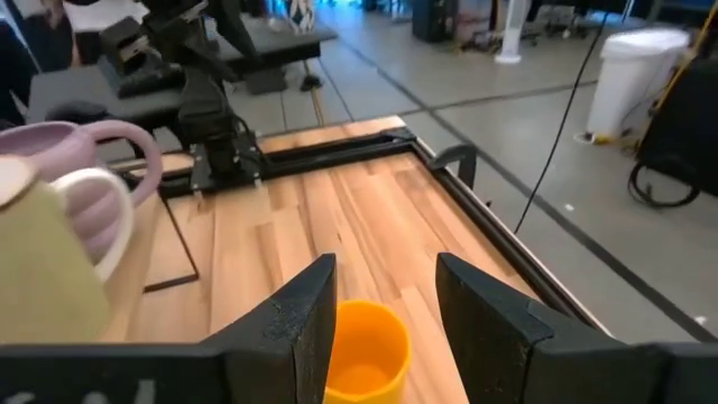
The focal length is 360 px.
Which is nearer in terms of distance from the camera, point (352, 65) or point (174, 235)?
point (174, 235)

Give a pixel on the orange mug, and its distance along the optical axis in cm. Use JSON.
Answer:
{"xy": [359, 348], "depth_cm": 34.6}

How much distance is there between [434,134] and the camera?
2842 millimetres

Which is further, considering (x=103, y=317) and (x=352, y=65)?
(x=352, y=65)

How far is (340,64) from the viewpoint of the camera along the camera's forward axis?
437.3 centimetres

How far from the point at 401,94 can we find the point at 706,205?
7.840 feet

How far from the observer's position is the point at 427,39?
4924mm

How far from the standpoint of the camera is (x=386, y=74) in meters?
4.022

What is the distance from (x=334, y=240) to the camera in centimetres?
55.1

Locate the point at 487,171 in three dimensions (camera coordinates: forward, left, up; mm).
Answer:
(2375, -853, 224)

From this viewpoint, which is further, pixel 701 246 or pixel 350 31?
pixel 350 31

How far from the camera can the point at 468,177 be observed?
0.675m

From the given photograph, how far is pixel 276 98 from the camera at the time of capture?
11.334ft

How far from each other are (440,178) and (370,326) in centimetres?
38.1

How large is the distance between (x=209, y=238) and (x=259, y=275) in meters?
0.127

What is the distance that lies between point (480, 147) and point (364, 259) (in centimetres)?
233.8

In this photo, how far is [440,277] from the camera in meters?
0.100

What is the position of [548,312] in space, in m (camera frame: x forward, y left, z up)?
(0.068, -0.036, -0.020)
